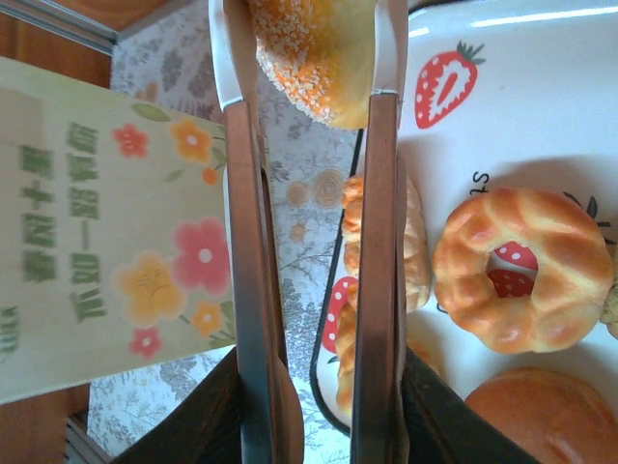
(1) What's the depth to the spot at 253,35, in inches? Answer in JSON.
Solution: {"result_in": 4.7}
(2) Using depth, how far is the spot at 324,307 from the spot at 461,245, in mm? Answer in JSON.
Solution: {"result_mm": 135}
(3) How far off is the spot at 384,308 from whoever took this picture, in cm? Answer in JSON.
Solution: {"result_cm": 7.9}
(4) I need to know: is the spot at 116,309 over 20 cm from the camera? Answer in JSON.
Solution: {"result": true}
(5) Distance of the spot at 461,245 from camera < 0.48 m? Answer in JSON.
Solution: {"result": true}
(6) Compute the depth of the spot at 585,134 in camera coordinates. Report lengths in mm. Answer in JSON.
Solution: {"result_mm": 233}
